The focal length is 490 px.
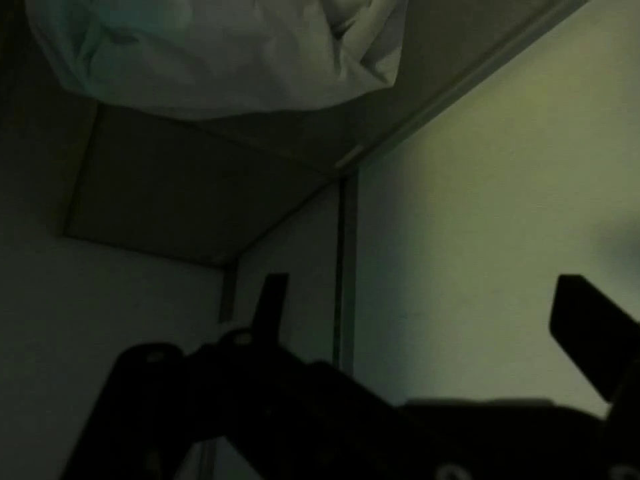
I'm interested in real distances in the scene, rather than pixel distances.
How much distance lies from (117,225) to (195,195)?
10.47 inches

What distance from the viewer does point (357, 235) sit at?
0.87m

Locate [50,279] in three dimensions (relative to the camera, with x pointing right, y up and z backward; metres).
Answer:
(-0.651, -0.094, -1.190)

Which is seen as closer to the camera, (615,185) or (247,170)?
(615,185)

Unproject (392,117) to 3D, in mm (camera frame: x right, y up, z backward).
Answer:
(114, 194, -768)

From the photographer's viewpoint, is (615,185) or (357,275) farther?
(357,275)

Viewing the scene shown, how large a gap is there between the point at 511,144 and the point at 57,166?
44.94 inches

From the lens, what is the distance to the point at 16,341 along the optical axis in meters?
1.11

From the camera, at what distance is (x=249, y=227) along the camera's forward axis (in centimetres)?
116.4

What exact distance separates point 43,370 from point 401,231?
2.924ft

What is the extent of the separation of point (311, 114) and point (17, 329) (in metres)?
0.86

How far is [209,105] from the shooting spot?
2.153 ft

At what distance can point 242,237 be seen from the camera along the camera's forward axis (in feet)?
3.99

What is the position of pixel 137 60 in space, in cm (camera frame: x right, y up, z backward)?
(-21.4, 21.0, -57.5)

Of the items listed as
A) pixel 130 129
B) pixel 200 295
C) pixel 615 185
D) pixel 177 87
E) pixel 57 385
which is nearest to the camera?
pixel 615 185

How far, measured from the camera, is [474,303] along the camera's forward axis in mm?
596

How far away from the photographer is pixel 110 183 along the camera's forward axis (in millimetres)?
979

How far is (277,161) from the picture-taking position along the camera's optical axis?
2.936 feet

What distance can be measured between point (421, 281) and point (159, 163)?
1.736 ft

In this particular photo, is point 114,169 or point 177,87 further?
point 114,169

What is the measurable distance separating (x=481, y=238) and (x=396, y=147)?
270mm

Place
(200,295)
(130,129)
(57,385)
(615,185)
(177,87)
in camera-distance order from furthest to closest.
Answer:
(200,295) > (57,385) > (130,129) > (177,87) > (615,185)

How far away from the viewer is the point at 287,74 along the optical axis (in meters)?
0.61
